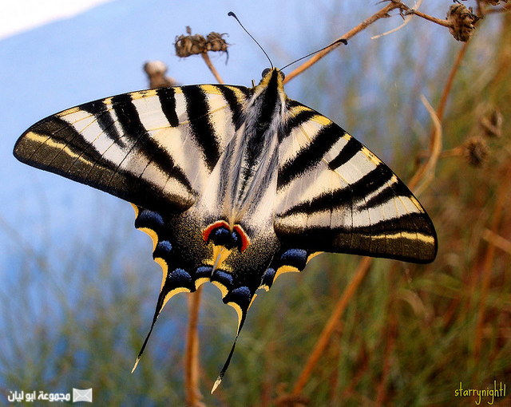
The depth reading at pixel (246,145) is 0.122 m.
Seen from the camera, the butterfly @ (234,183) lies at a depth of 0.121 m.
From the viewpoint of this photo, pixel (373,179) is 0.115 m away.
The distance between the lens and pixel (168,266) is 0.121 m.
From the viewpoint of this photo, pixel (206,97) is 0.120 m away.
